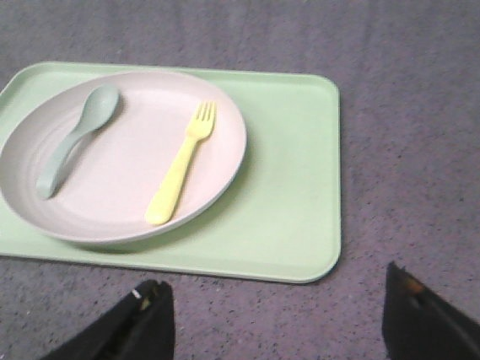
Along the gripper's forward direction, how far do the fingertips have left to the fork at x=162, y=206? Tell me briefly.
24.0 cm from the fingertips.

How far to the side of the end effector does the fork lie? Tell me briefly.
Best guess: 9.7 cm to the left.

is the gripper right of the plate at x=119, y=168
yes

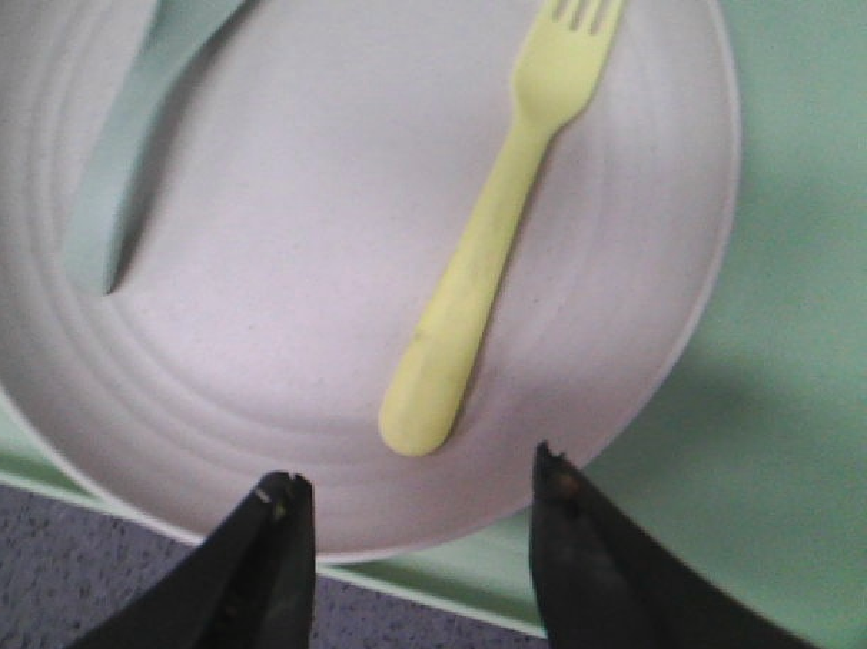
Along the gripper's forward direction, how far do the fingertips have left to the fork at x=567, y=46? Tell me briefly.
13.9 cm from the fingertips.

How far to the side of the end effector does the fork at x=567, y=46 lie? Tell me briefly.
Best guess: 4.6 cm to the right.

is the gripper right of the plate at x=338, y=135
yes

